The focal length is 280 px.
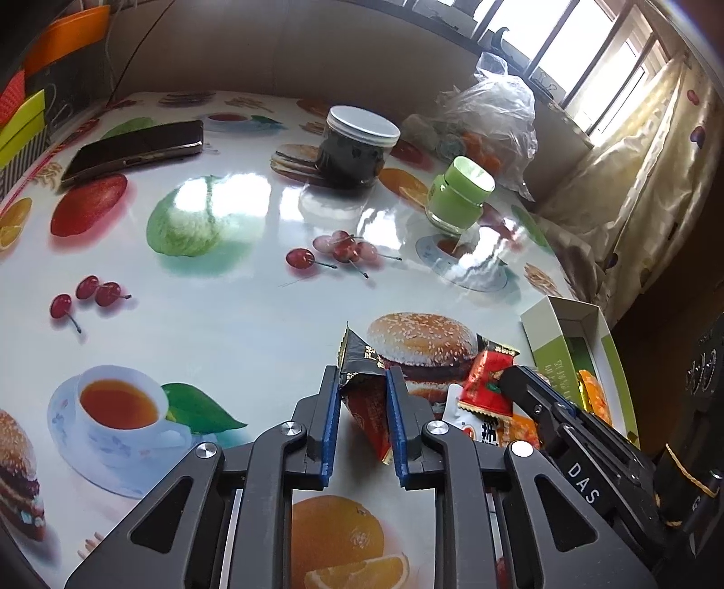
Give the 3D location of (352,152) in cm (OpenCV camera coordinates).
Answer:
(-0.7, -13.6, 22.4)

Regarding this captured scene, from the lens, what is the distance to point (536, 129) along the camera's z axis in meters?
0.443

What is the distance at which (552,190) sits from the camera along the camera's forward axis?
0.563 meters

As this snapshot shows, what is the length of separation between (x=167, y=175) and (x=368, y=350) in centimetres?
22.1

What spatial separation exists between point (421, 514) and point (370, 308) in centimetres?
13.0

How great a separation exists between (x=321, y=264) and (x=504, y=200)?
1.180 ft

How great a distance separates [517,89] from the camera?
0.262 m

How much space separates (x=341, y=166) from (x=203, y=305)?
0.576 ft

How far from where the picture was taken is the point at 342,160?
231mm

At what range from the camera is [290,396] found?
132 mm

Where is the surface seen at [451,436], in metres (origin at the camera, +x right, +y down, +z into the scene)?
(0.027, 0.039, 0.073)

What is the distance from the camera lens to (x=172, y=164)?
0.612ft

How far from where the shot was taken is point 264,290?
159mm

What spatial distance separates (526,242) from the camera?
33.1 centimetres

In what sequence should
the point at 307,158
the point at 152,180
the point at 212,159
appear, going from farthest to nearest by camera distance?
the point at 307,158 → the point at 212,159 → the point at 152,180

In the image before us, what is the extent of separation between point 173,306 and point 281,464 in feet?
0.380

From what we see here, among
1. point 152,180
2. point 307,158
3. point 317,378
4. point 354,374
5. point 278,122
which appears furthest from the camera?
point 278,122

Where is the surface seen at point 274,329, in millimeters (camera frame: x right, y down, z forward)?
(-47, 14, 148)

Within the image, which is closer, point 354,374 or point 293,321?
point 354,374

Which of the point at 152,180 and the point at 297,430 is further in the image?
the point at 152,180

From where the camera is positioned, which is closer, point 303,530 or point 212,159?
point 303,530

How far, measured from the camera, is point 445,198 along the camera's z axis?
0.785ft

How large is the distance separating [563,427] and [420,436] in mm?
78
